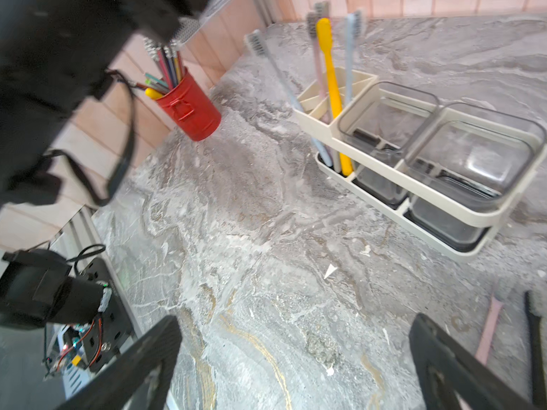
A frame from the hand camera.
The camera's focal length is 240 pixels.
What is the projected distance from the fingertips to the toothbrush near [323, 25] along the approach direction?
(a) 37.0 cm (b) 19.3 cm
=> (b)
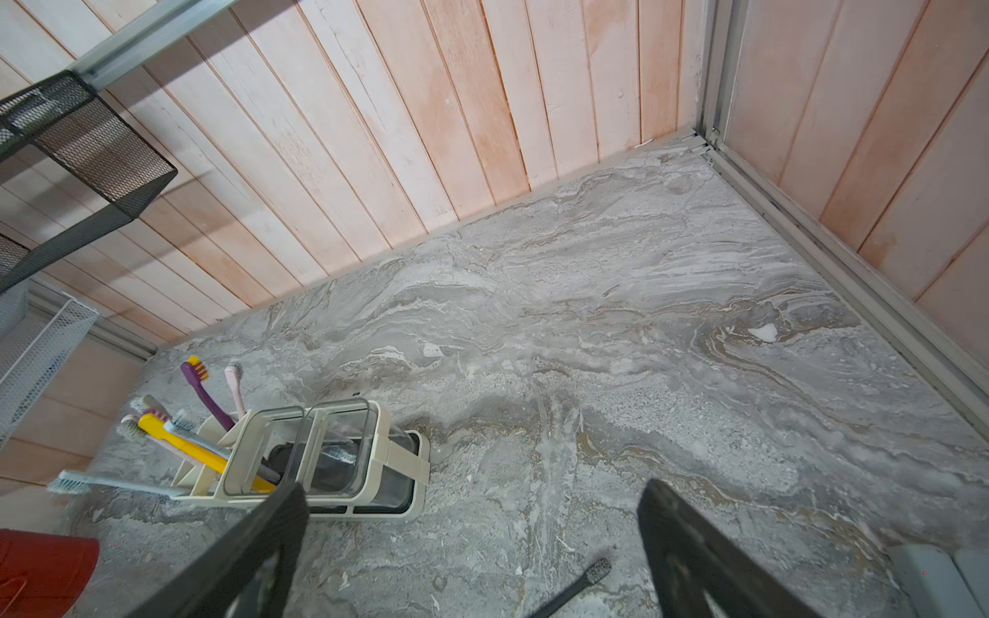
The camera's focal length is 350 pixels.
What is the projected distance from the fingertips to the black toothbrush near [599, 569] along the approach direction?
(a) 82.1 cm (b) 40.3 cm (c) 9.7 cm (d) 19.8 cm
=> (c)
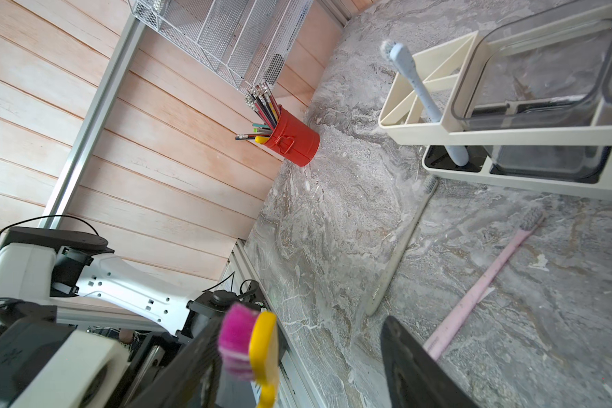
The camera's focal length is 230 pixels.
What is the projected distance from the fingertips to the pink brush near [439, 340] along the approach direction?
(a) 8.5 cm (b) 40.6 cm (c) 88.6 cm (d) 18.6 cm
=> (a)
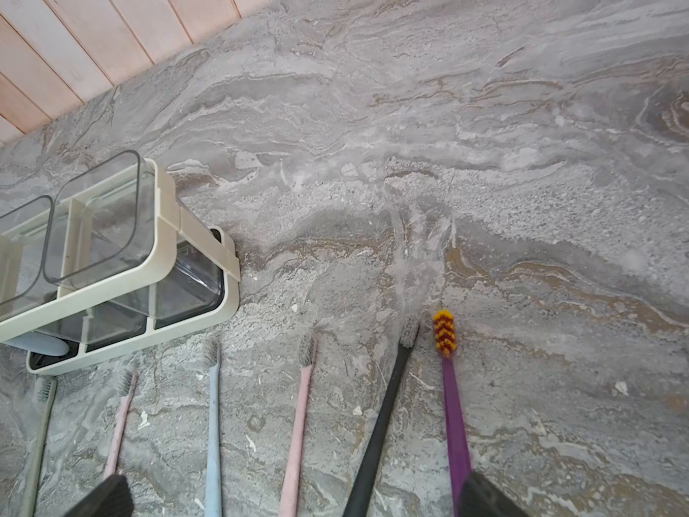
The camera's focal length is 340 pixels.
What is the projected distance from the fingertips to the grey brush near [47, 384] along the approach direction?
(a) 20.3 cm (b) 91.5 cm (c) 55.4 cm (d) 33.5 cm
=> (a)
